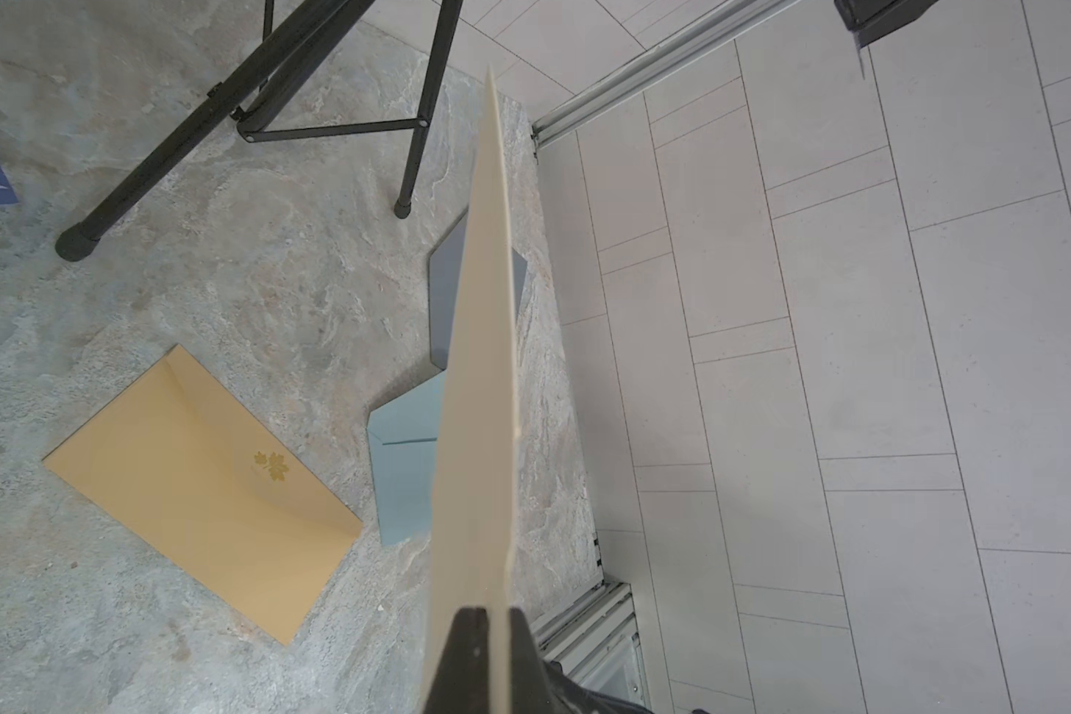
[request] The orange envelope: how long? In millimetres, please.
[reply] 217 mm or so.
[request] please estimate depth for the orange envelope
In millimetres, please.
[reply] Roughly 368 mm.
